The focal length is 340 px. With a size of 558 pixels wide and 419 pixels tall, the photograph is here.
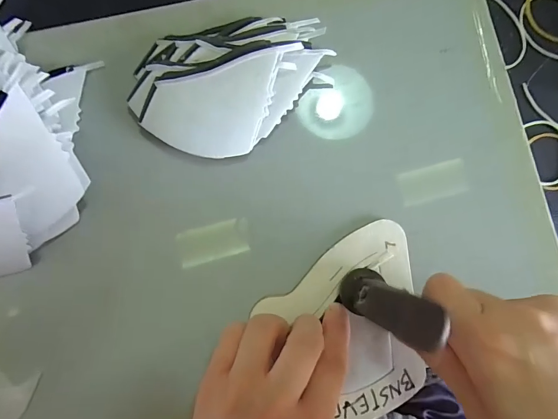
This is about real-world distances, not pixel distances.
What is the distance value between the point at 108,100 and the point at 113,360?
0.588ft

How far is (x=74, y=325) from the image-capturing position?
0.747 ft

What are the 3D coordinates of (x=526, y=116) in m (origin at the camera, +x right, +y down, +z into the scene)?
(0.196, -0.074, 0.269)

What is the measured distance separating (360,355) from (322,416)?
0.201ft

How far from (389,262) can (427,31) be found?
177 millimetres

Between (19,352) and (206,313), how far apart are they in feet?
0.39

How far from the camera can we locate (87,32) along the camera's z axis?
0.23 meters

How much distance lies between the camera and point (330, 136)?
245mm

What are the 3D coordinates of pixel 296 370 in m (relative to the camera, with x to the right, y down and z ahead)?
(0.009, 0.083, 0.175)

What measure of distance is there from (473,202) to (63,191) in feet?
0.89

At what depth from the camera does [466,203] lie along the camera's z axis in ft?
0.79

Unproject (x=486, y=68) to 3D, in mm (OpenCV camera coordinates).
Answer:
(152, -103, 249)

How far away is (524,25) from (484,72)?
7.1 centimetres

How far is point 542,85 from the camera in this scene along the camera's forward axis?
270 mm

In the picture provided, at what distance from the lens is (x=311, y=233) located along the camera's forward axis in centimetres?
23.5

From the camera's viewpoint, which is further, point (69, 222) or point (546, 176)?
point (546, 176)

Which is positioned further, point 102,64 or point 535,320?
point 102,64

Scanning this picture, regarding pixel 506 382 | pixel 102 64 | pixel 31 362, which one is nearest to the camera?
pixel 506 382

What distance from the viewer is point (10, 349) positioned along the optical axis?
0.707ft

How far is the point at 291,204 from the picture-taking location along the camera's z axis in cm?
23.9

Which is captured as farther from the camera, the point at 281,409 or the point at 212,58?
the point at 212,58

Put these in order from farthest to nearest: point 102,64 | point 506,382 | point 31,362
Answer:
point 102,64
point 31,362
point 506,382

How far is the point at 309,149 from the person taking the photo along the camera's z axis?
242 millimetres
